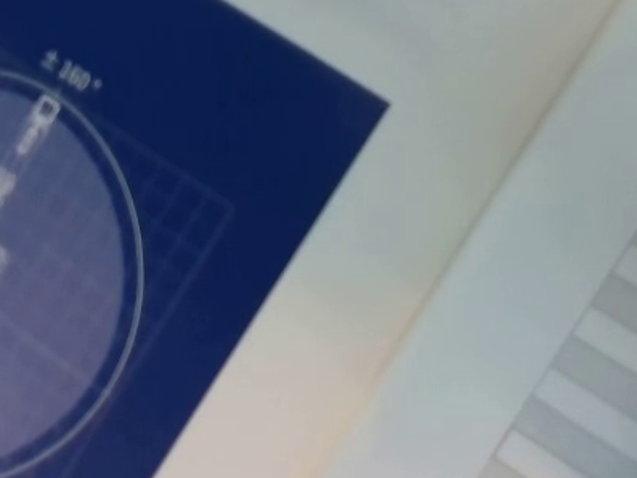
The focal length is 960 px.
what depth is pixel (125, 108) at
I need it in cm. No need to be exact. It's about 14 cm away.
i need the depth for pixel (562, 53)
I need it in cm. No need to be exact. The depth is 12 cm.
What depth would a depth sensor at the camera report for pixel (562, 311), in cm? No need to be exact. Maybe 12 cm.
